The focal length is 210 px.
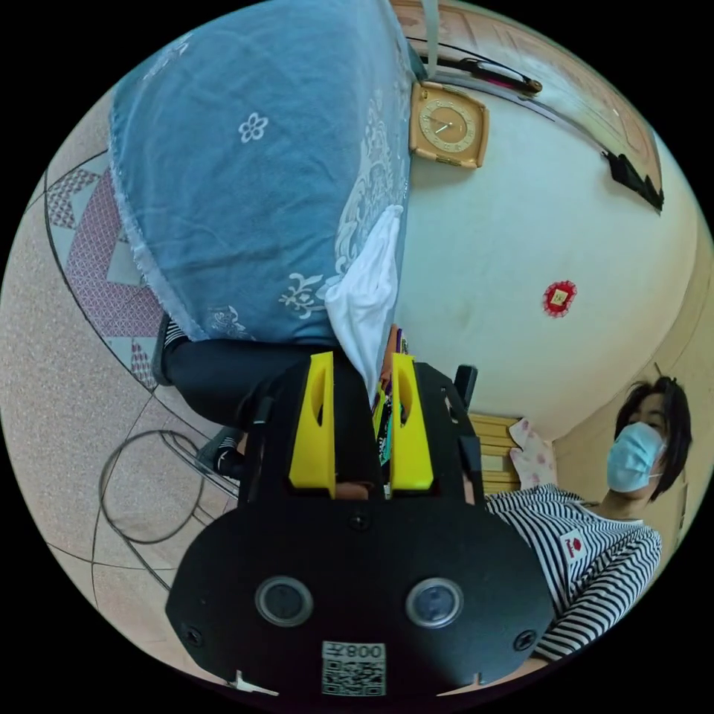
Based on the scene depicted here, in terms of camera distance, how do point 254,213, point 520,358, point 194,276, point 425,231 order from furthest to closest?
point 520,358 → point 425,231 → point 194,276 → point 254,213

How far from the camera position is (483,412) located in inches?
89.30

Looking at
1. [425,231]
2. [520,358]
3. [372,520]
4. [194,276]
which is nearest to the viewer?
[372,520]

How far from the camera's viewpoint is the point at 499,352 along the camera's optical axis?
1.564m

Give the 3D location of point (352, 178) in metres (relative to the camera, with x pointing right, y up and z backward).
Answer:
(-0.007, 0.174, -0.151)

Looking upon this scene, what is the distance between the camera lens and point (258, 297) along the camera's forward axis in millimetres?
221

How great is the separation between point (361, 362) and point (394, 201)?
0.627 meters

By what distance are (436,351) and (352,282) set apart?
1700 mm

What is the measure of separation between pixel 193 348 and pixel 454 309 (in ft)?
4.994

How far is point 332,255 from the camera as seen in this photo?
189 mm

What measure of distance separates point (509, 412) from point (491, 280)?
1.817 meters

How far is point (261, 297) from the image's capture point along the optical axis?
0.220 m

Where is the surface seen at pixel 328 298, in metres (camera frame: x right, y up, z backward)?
(-0.029, 0.058, -0.184)

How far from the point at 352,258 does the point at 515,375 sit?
2.135 meters

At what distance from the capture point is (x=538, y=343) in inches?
53.47

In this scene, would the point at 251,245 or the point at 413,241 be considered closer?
the point at 251,245

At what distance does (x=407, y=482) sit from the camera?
6.2cm

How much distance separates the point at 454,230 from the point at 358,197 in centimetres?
114.6

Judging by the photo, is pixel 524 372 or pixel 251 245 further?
pixel 524 372

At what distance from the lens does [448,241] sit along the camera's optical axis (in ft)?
3.470

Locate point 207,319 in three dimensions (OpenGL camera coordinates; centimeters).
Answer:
(-26.2, 7.4, -29.7)

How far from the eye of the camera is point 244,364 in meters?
0.264

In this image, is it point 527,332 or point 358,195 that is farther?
point 527,332
